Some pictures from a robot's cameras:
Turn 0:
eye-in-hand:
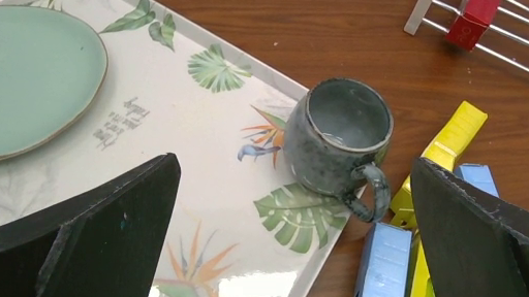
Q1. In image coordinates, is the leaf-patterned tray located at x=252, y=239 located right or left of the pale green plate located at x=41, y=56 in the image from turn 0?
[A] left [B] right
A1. [B] right

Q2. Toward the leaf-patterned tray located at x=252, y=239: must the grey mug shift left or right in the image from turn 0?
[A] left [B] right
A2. [A] left

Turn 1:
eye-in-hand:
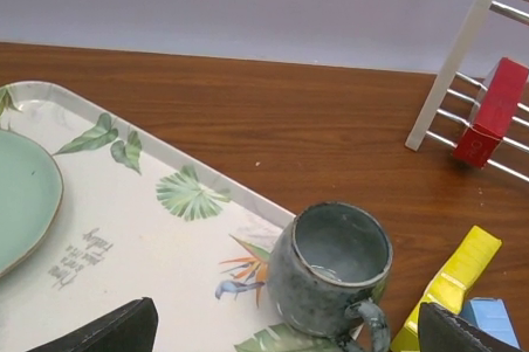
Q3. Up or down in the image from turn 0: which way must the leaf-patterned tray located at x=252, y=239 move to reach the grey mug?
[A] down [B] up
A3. [B] up

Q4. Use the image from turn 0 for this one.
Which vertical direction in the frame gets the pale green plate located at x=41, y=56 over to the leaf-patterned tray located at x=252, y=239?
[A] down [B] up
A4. [A] down

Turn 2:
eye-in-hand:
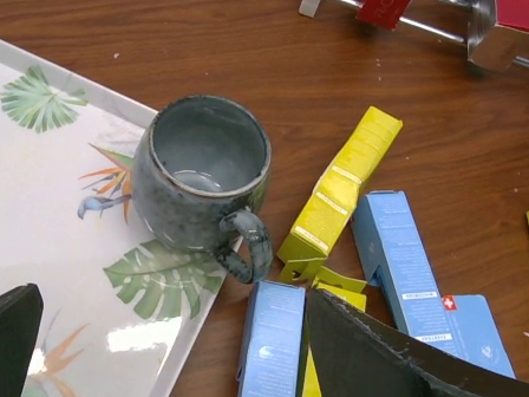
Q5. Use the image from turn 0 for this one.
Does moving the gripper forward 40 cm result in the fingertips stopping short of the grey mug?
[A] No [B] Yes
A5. [A] No

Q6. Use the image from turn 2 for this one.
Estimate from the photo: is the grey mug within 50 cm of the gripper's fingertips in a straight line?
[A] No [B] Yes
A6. [B] Yes

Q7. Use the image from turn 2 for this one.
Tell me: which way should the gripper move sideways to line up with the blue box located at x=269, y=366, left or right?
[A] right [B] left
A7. [A] right

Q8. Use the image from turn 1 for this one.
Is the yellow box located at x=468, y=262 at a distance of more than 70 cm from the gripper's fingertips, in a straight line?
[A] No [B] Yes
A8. [A] No

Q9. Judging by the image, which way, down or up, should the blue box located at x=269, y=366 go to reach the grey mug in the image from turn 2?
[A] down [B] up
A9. [B] up

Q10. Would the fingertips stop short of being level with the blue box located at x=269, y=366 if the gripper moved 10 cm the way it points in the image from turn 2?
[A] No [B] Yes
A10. [A] No

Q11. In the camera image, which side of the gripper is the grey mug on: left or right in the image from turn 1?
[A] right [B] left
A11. [A] right

